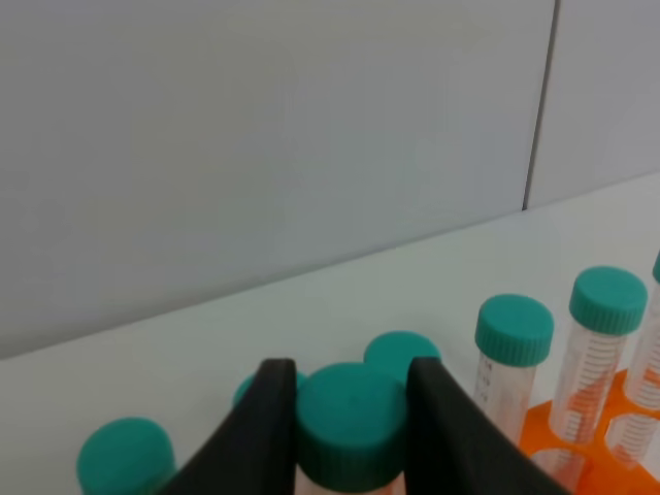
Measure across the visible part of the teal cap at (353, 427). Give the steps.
Real size ≈ 1.8 cm
Endpoints: (297, 427), (404, 427)
Size in the image = 404 - 297 = 107 px
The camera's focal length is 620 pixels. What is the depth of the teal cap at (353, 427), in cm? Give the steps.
Distance = focal length * real size / size in the image = 620 * 1.8 / 107 = 10.4 cm
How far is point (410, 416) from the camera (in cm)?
11.4
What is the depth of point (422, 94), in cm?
37.6
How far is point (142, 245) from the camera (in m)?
0.346
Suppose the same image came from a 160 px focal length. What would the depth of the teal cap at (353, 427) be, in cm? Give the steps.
Distance = focal length * real size / size in the image = 160 * 1.8 / 107 = 2.7 cm
